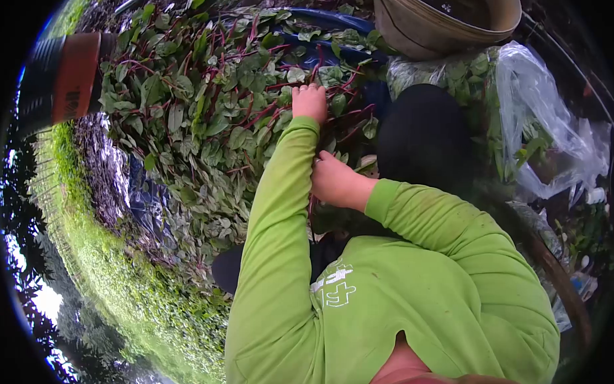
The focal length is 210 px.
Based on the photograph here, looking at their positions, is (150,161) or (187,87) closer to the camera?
(187,87)

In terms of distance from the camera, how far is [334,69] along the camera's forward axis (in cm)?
50.7

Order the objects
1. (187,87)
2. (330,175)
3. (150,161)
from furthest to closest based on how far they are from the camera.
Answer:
(150,161) > (187,87) > (330,175)

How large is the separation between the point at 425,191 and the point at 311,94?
332 millimetres

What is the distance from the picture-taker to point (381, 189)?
1.015 feet

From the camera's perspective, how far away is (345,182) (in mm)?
350

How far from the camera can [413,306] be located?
0.170 m

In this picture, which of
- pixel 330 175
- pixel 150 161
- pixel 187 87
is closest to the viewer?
pixel 330 175

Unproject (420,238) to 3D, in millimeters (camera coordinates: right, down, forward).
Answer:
(172, 71, 272)

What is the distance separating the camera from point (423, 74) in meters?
0.353

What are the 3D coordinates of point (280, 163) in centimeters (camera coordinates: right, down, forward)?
(-4.4, -4.7, 33.5)

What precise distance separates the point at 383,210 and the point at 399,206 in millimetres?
29

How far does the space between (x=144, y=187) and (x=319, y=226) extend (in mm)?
1114

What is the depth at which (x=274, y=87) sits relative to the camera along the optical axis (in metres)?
0.525

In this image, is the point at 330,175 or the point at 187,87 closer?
the point at 330,175

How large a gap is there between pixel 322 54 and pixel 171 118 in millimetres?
489

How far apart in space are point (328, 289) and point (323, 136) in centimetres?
44.1

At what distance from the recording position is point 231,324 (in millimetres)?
183

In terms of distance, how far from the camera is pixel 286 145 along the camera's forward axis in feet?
1.171

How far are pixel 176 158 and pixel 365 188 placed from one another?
0.666 meters

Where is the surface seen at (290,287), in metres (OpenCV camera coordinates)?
(-0.020, 0.112, 0.224)

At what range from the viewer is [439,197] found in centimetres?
25.8
